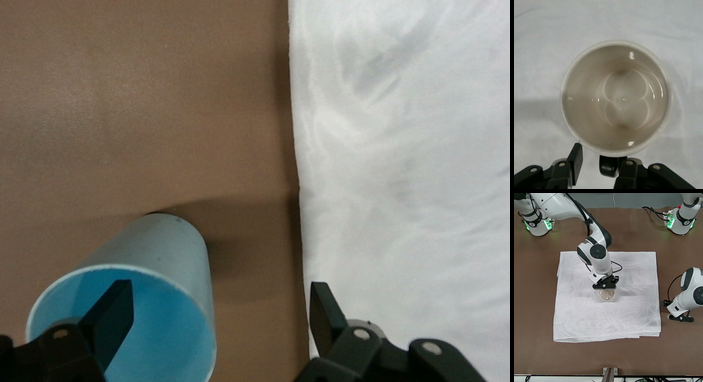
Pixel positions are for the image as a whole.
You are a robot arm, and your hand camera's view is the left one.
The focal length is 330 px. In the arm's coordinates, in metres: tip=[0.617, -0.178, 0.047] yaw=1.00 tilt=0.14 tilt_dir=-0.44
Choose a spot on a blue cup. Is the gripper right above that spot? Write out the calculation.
Blue cup: pixel (140, 300)
Going straight down, the gripper lands at: (221, 305)
Error right in the image ≈ -0.051 m
Error up in the image ≈ -0.020 m
Image right, in the arm's axes = (cos(yaw), sin(yaw)) = (cos(1.00), sin(1.00)) = (0.540, 0.841)
Image up, in the arm's axes = (-sin(yaw), cos(yaw)) = (-0.841, 0.540)
Move = error right · image right + error up · image up = -0.051 · (0.540, 0.841) + (-0.020) · (-0.841, 0.540) = (-0.011, -0.054) m
New position = tip + move = (0.617, -0.178) + (-0.011, -0.054) = (0.606, -0.232) m
Length of the move = √((-0.011)² + (-0.054)²) = 0.055 m
Lined up (within 0.02 m)? 0.055 ≥ 0.02, so no
